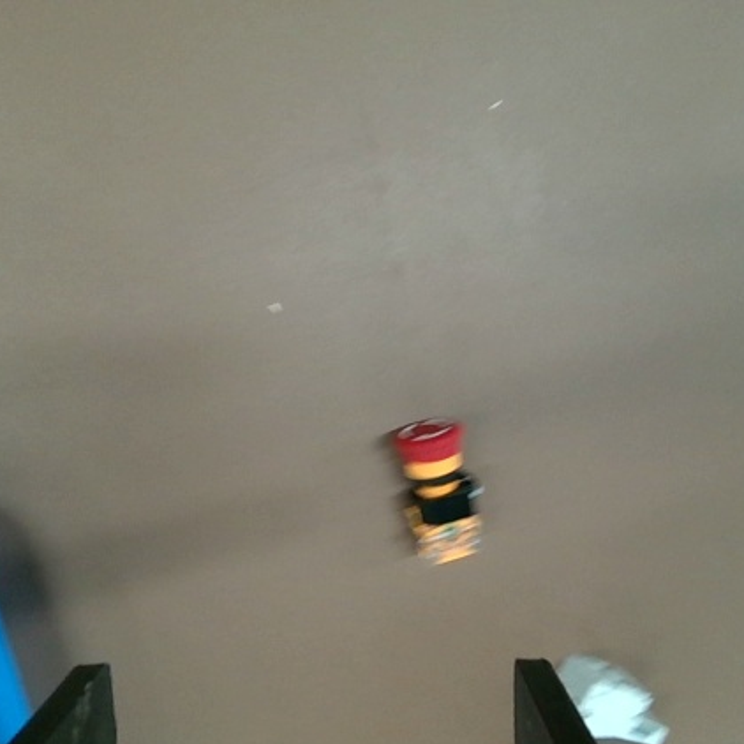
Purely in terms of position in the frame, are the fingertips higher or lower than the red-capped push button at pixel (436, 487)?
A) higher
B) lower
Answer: B
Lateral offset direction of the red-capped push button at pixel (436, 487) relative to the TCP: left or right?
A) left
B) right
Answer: B
